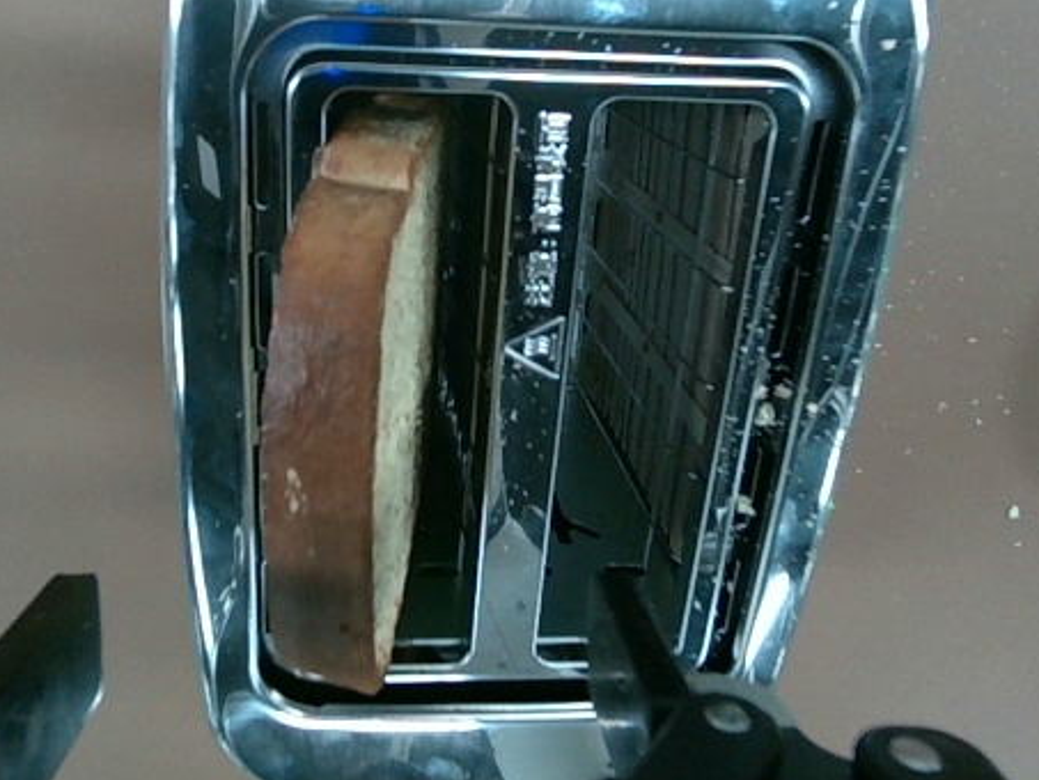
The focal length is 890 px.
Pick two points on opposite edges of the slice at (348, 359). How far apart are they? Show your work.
Real span: about 10.7 cm
Opposite edges: (317, 675), (374, 102)
Span in pixels = sqrt((374 - 317)^2 + (675 - 102)^2) = 576 px
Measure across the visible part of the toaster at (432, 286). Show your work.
Real span: about 15.0 cm
Opposite edges: (166, 284), (879, 291)
Span in pixels = sqrt((879 - 166)^2 + (291 - 284)^2) = 713 px
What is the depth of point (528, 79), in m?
0.17
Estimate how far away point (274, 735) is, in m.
0.21
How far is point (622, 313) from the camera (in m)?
0.25
